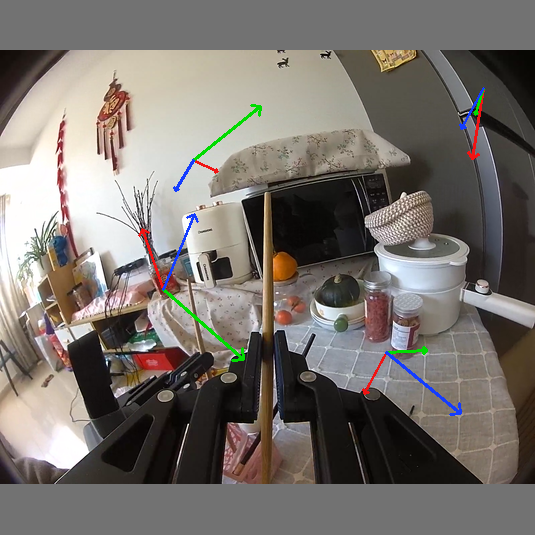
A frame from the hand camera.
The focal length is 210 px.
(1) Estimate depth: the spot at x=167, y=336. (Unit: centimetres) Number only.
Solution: 73.9
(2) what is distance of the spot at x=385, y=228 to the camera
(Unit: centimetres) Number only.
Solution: 37.4
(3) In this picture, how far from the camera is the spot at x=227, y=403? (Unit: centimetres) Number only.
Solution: 6.3
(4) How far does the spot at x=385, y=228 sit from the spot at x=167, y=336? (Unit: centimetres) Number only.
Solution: 81.6
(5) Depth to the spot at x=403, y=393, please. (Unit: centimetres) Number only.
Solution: 25.4
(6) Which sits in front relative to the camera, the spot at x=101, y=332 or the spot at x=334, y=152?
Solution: spot at x=334, y=152
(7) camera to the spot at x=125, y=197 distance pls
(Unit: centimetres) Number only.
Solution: 86.4
